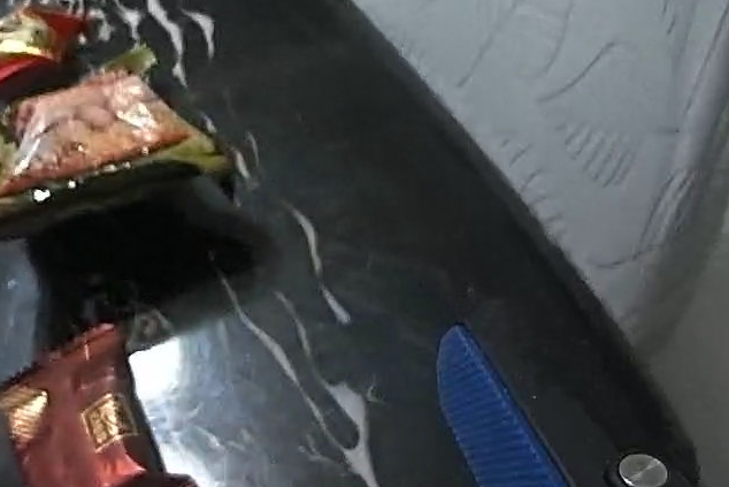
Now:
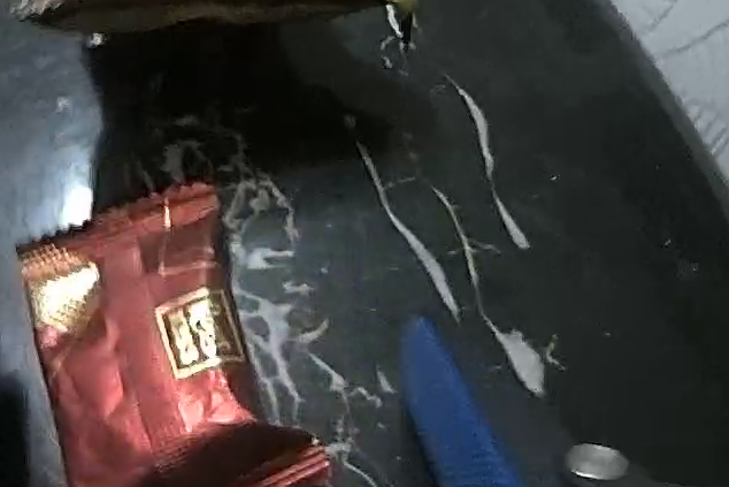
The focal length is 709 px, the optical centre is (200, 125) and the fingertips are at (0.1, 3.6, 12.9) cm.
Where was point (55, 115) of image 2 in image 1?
[8, 293]
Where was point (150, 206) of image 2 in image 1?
[74, 346]
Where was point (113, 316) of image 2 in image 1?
[56, 421]
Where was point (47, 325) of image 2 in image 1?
[18, 436]
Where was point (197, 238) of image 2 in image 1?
[104, 362]
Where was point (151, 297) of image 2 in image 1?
[78, 405]
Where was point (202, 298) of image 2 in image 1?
[108, 399]
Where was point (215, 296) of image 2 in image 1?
[116, 397]
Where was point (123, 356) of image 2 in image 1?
[64, 445]
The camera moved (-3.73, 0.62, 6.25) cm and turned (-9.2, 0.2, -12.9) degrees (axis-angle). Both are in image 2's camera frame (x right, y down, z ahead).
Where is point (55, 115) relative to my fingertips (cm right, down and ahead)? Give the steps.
Same point in image 1: (8, 293)
Lens distortion: too large to triangulate
Depth by eye ≈ 16.9 cm
Right of the camera = (x - centre x) × depth / focal length = (55 - 200) × 16.9 / 709 = -3.5 cm
Down from the camera = (y - centre y) × depth / focal length = (115 - 125) × 16.9 / 709 = -0.2 cm
Offset = (right, down, depth) - fingertips = (-3.5, -0.2, 16.9) - (0.1, 3.6, 12.9) = (-3.6, -3.8, 4.0) cm
Between the fingers? no
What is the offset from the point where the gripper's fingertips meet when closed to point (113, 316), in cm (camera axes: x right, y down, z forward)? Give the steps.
Same point in image 1: (56, 421)
Lens distortion: too large to triangulate
Depth by eye ≈ 12.3 cm
Right of the camera = (x - centre x) × depth / focal length = (113 - 200) × 12.3 / 709 = -1.5 cm
Down from the camera = (y - centre y) × depth / focal length = (316 - 125) × 12.3 / 709 = 3.3 cm
Offset = (right, down, depth) - fingertips = (-1.5, 3.3, 12.3) - (0.1, 3.6, 12.9) = (-1.6, -0.3, -0.6) cm
Between the fingers? yes
